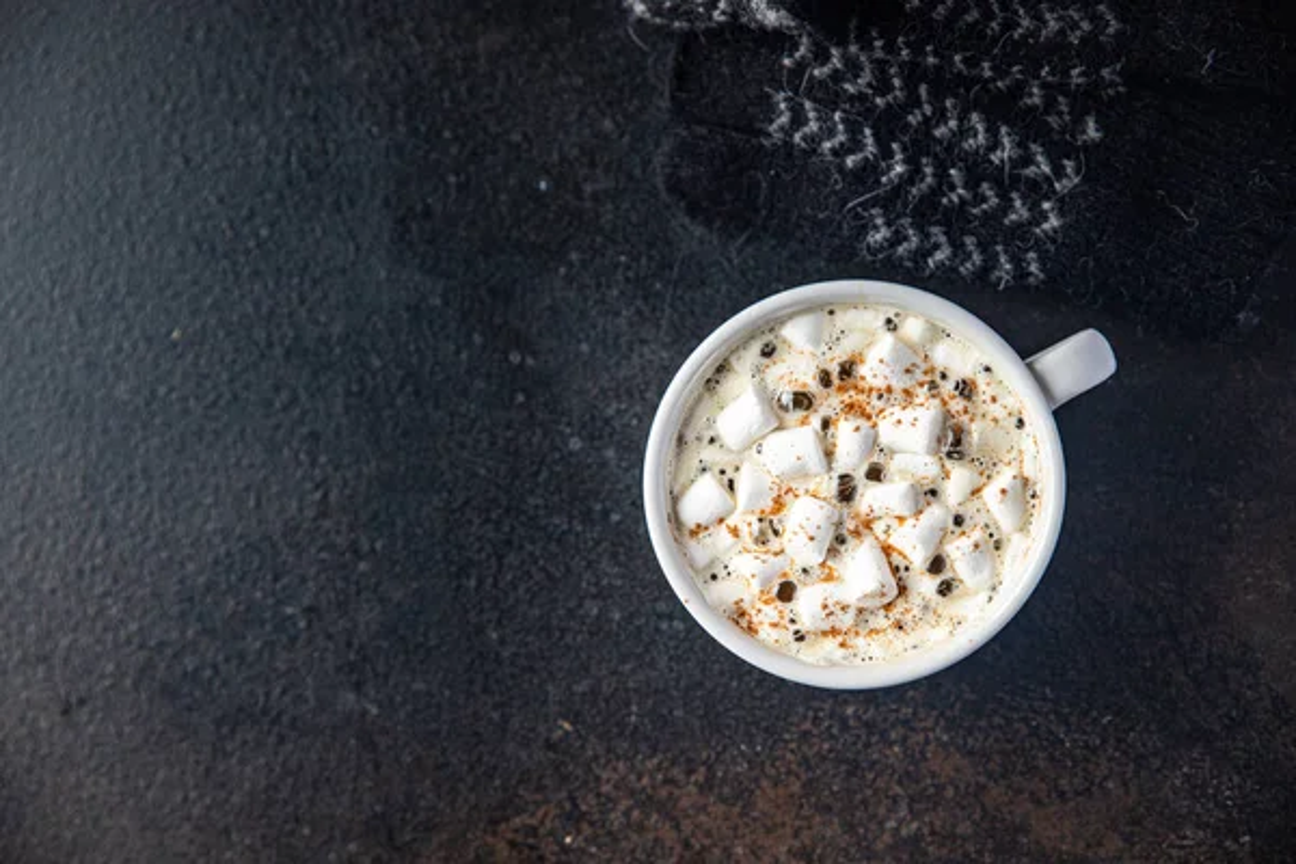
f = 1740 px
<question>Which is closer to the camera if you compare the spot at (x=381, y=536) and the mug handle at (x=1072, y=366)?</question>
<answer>the mug handle at (x=1072, y=366)</answer>
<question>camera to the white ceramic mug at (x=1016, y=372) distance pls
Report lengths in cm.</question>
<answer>roughly 40.0 centimetres</answer>
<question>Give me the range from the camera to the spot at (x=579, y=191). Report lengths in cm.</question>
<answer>roughly 45.5 centimetres</answer>
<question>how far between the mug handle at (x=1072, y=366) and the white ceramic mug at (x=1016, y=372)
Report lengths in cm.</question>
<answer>roughly 1.3 centimetres</answer>
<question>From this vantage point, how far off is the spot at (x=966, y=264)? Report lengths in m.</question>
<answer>roughly 0.450 metres</answer>
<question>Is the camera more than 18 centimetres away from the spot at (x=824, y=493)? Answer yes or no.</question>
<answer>yes</answer>
